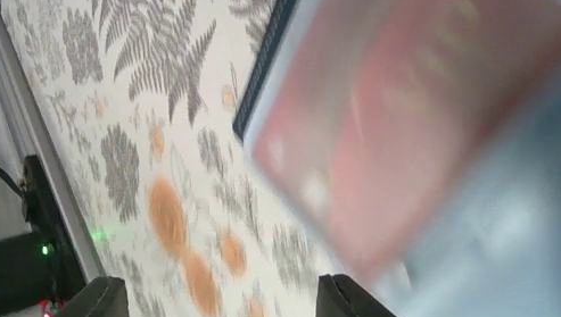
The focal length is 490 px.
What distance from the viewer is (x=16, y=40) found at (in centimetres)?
43.6

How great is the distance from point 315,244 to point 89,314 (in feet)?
0.344

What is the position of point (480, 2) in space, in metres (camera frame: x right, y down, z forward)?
(0.039, -0.031, 0.101)

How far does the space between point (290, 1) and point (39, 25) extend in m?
0.299

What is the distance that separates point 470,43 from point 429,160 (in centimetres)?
2.8

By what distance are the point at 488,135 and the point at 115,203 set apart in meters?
0.250

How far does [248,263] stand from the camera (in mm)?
202

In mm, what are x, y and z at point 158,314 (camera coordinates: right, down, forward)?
(-72, 91, 284)

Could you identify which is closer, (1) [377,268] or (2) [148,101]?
(1) [377,268]

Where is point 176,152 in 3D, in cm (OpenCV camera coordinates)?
(-5.0, -0.3, 23.2)

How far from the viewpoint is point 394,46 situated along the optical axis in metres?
0.117

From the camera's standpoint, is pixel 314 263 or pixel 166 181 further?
pixel 166 181

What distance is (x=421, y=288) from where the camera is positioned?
13.2cm

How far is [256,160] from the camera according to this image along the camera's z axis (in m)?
0.163

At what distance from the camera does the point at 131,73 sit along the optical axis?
25.4cm

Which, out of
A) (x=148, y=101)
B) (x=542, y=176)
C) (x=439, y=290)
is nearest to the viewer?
(x=542, y=176)

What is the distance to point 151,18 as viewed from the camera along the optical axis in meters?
0.228

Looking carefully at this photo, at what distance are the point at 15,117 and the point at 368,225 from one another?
45.7cm

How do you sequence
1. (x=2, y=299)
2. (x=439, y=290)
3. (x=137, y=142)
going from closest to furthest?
(x=439, y=290)
(x=137, y=142)
(x=2, y=299)

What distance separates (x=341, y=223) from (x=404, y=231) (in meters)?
0.019

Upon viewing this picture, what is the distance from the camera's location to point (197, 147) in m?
0.216

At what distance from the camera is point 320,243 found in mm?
153
